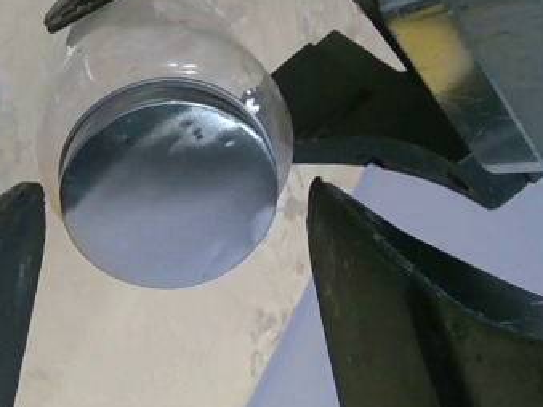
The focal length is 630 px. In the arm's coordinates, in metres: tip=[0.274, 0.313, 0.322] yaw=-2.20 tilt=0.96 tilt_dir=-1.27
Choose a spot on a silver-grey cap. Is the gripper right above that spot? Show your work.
Silver-grey cap: at (168, 167)
Spot straight below the gripper: (169, 194)
Error right in the image: about 0.000 m
Error up in the image: about 0.006 m
Image right, in the arm's axes = (cos(yaw), sin(yaw)) = (cos(-2.20), sin(-2.20)) = (-0.589, -0.808)
Image up, in the arm's axes = (-sin(yaw), cos(yaw)) = (0.808, -0.589)
Move = error right * image right + error up * image up = 0.000 * (-0.589, -0.808) + 0.006 * (0.808, -0.589) = (0.005, -0.004) m
New position = tip + move = (0.274, 0.313) + (0.005, -0.004) = (0.279, 0.309) m
Length of the move = sqrt(0.005^2 + (-0.004)^2) = 0.006 m
Lined up (within 0.02 m)? 0.006 < 0.02, so yes
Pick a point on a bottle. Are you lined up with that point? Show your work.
Bottle: at (164, 135)
Spot straight below the gripper: (169, 194)
Error right in the image: about -0.002 m
Error up in the image: about 0.015 m
Image right, in the arm's axes = (cos(yaw), sin(yaw)) = (cos(-2.20), sin(-2.20)) = (-0.589, -0.808)
Image up, in the arm's axes = (-sin(yaw), cos(yaw)) = (0.808, -0.589)
Move = error right * image right + error up * image up = -0.002 * (-0.589, -0.808) + 0.015 * (0.808, -0.589) = (0.013, -0.007) m
New position = tip + move = (0.274, 0.313) + (0.013, -0.007) = (0.287, 0.306) m
Length of the move = sqrt(0.013^2 + (-0.007)^2) = 0.015 m
Lined up (within 0.02 m)? 0.015 < 0.02, so yes
